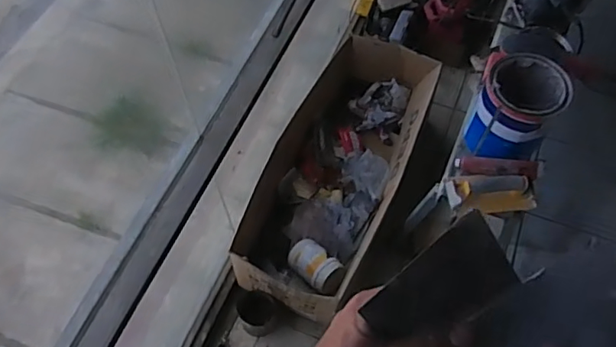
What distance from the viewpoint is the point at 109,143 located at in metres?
2.417

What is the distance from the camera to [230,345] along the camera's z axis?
146.8 cm

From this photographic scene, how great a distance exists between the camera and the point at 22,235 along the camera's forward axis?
219.4cm

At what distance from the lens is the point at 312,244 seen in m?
1.451

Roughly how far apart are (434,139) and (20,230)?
1.701 meters

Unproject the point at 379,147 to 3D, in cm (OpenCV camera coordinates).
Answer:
(22.4, -8.0, 166.9)

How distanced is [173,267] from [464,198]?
0.872m

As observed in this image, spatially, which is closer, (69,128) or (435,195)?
(435,195)

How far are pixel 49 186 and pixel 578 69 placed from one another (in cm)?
210.0

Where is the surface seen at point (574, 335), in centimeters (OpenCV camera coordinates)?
(17.2, 10.5, 34.4)

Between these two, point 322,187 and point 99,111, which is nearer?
point 322,187

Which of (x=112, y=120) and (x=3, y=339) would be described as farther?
(x=112, y=120)

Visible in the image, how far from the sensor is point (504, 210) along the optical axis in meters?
1.171

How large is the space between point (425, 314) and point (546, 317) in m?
0.082

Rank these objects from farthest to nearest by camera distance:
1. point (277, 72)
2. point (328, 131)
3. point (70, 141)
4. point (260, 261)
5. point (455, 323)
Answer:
point (70, 141), point (277, 72), point (328, 131), point (260, 261), point (455, 323)

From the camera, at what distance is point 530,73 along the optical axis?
3.703 ft

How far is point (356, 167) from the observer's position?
1.595 meters

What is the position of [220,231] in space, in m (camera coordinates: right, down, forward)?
(-0.260, 0.171, 1.579)

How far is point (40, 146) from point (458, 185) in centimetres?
196.7

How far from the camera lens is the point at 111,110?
2.417 metres

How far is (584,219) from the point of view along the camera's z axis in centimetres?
161.9

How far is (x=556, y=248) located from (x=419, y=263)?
1.236m

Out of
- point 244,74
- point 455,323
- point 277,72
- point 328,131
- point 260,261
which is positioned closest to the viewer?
point 455,323
